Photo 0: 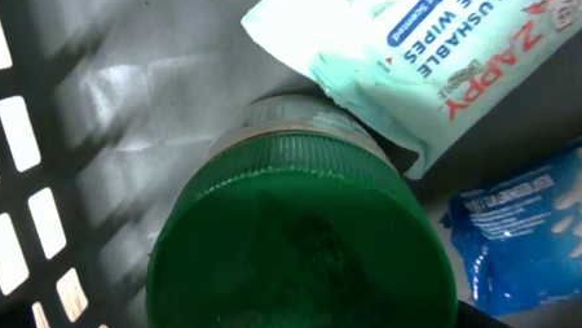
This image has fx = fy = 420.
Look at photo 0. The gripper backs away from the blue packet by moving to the left.
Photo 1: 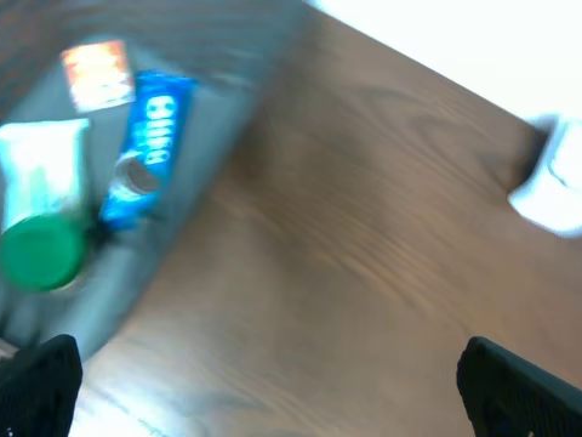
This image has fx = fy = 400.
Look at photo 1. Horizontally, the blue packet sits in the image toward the left.
